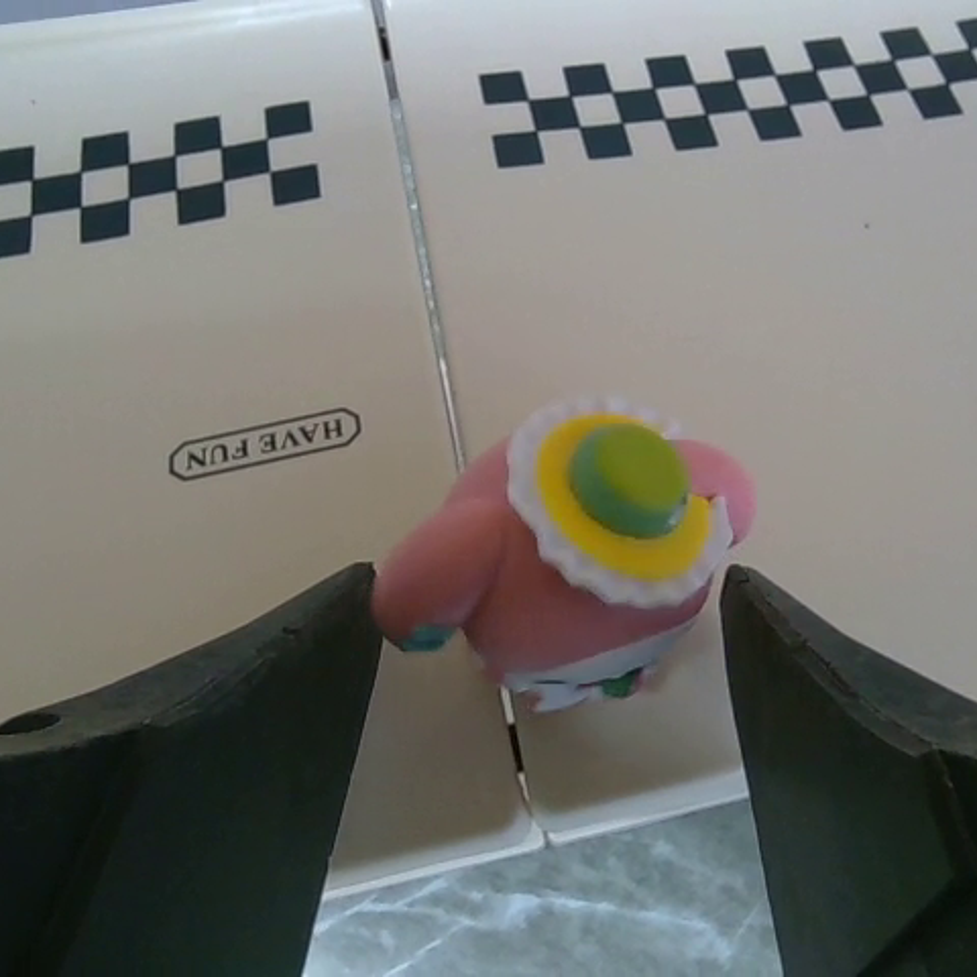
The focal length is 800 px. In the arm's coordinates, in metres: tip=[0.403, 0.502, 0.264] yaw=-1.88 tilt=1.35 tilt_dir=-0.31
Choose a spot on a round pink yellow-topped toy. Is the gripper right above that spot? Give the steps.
Round pink yellow-topped toy: pixel (577, 544)
Spot straight below the gripper: (548, 583)
Error right in the picture ~ 0.006 m
Error up in the picture ~ -0.012 m, ignoring height (the point only appears above the landing spot because of the viewpoint)
Picture right, in the arm's axes = (cos(yaw), sin(yaw)) = (cos(-1.88), sin(-1.88)) = (-0.304, -0.953)
Picture up, in the arm's axes = (-sin(yaw), cos(yaw)) = (0.953, -0.304)
Move = error right * picture right + error up * picture up = 0.006 * (-0.304, -0.953) + (-0.012) * (0.953, -0.304) = (-0.013, -0.002) m
New position = tip + move = (0.403, 0.502) + (-0.013, -0.002) = (0.390, 0.500) m
Length of the move = sqrt((-0.013)**2 + (-0.002)**2) = 0.013 m
Lined up (within 0.02 m)? 0.013 < 0.02, so yes
